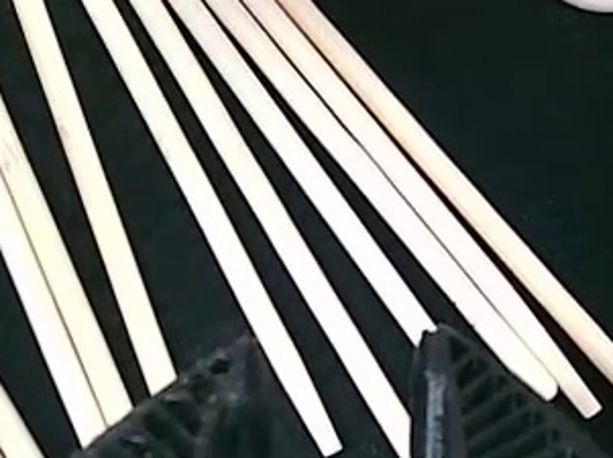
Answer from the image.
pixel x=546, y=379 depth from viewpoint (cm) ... 18
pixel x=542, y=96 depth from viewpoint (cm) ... 19
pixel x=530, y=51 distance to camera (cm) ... 19
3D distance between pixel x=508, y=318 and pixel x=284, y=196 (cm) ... 5
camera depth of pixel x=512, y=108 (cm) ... 19
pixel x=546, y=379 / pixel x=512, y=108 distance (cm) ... 6
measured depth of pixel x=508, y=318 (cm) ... 18
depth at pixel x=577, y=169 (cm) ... 19
